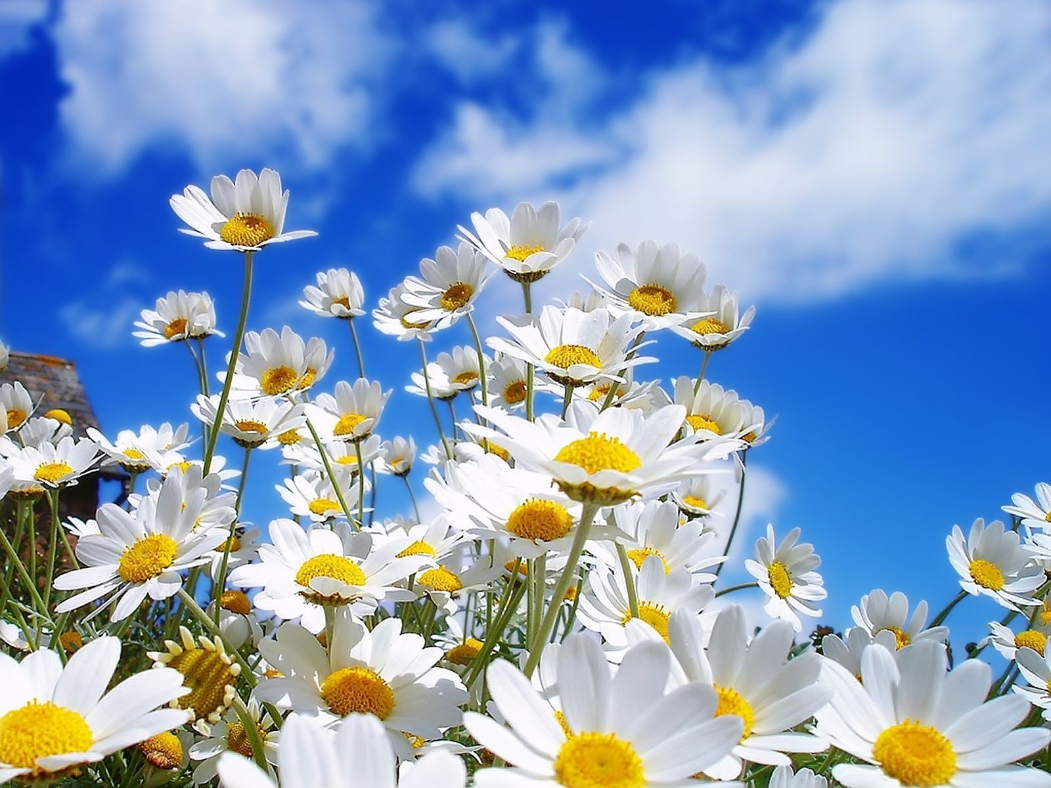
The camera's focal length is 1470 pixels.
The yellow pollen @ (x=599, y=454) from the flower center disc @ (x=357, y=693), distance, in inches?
3.2in
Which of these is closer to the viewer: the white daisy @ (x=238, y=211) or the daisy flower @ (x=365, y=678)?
The daisy flower
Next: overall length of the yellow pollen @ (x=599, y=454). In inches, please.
0.7in
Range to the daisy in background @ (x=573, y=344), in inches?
15.8in
